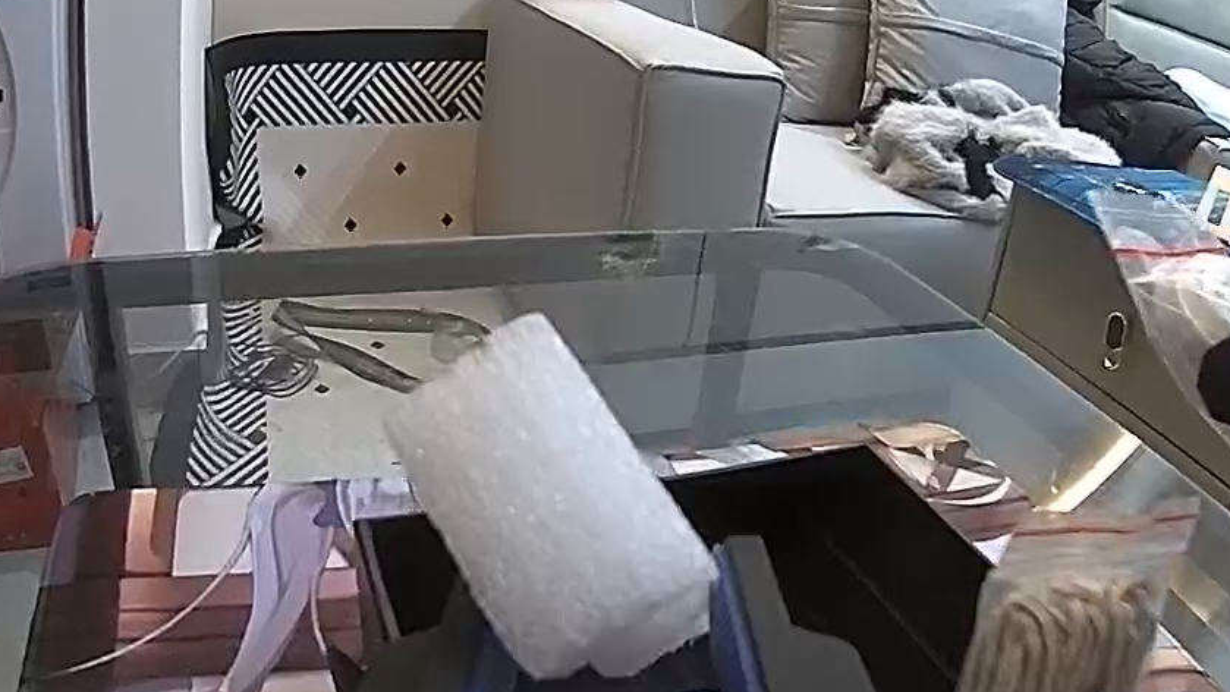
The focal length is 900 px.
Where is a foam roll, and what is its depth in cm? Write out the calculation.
Location: (563, 531)
Edge pixels: (451, 366), (649, 663)
Span in pixels = √((649 − 451)² + (663 − 366)²) = 357 px
True span ≈ 4.0 cm
Depth = focal length × true span ÷ span in pixels = 900 × 4.0 ÷ 357 = 10.1 cm
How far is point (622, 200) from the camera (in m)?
1.050
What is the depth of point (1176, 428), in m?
0.771
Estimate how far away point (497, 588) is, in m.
0.091
